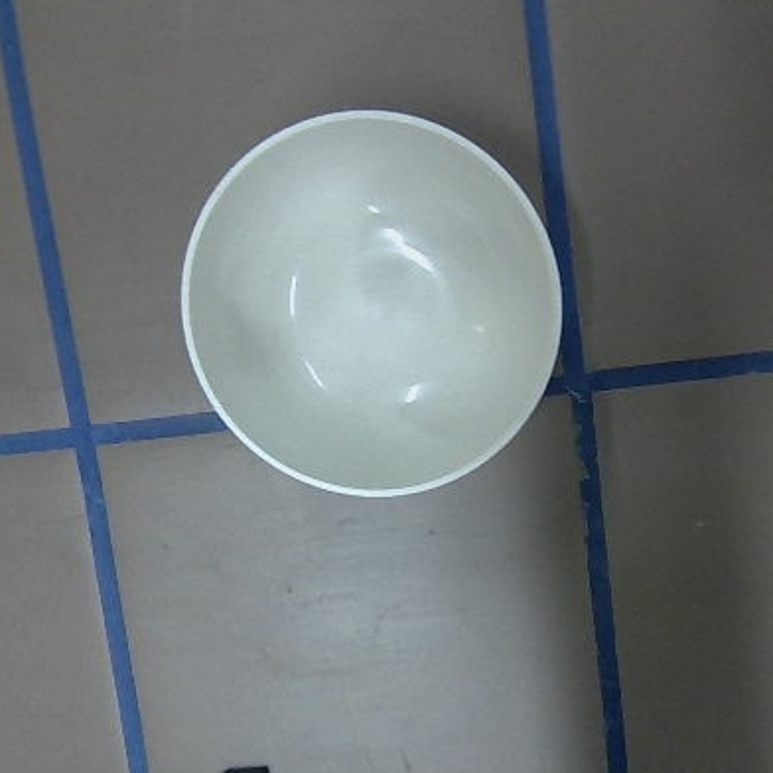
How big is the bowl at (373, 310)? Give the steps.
True span ≈ 15.2 cm
Edge pixels: (371, 111), (371, 495)
Span in pixels = 495 - 111 = 384 px
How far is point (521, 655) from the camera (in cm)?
45.5
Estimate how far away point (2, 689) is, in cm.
46.1
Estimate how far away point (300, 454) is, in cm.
39.0
